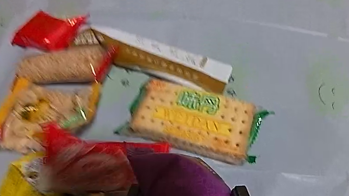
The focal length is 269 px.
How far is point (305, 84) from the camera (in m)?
0.229
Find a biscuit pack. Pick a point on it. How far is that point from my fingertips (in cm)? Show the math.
Where the fingertips would meet: pixel (189, 194), depth ≈ 12.9 cm
Biscuit pack: pixel (196, 124), depth ≈ 19.2 cm
Forward = object depth − fingertip depth = 19.2 − 12.9 = 6.3 cm
Right of the fingertips ≈ 0.6 cm
Down from the fingertips ≈ -3.4 cm
Distance = √(forward² + right² + down²) = √(6.3² + 0.6² + (-3.4)²) = 7.2 cm
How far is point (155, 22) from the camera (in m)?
0.278
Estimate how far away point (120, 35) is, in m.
0.249
